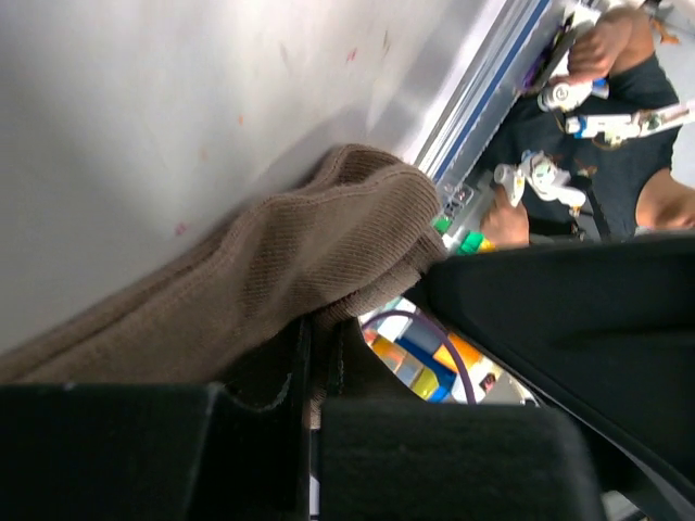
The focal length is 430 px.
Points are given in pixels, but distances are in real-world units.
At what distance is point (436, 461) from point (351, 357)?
0.212 feet

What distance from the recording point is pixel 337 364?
0.091 metres

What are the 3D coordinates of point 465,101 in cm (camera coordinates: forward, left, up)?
(21.5, -6.1, 8.2)

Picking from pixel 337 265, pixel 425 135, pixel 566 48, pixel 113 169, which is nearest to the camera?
pixel 113 169

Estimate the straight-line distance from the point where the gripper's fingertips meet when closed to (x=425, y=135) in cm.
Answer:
9.1

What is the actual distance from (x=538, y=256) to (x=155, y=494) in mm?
95

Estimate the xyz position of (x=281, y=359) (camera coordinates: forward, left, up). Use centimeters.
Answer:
(9.3, 1.4, -2.1)

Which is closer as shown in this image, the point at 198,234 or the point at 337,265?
the point at 198,234

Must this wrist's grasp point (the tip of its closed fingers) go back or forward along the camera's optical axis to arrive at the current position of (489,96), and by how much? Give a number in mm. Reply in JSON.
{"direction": "forward", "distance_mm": 102}

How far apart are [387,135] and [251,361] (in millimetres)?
78

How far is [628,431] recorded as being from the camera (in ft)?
0.316

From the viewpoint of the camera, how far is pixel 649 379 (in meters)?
0.097

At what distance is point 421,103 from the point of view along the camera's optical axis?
0.144 metres

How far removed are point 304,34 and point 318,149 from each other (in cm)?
3.1

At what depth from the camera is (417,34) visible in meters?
0.098

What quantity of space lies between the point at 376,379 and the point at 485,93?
0.714 feet

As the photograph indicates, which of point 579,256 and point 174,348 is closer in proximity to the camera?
point 174,348

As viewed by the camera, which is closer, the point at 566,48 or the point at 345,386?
the point at 345,386

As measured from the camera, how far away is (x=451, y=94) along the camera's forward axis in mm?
181

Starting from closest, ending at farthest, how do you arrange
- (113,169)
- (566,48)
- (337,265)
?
1. (113,169)
2. (337,265)
3. (566,48)

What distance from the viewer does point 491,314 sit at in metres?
0.102

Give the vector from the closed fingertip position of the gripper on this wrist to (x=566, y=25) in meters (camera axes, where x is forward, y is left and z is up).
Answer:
(0.354, -0.270, 0.303)

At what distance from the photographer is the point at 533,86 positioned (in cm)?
54.1

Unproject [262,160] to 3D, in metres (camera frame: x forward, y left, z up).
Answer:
(0.069, 0.013, 0.017)

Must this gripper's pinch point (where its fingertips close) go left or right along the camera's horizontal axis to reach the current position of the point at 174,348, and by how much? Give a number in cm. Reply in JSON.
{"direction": "left", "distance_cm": 2.2}

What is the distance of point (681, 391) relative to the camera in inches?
3.80
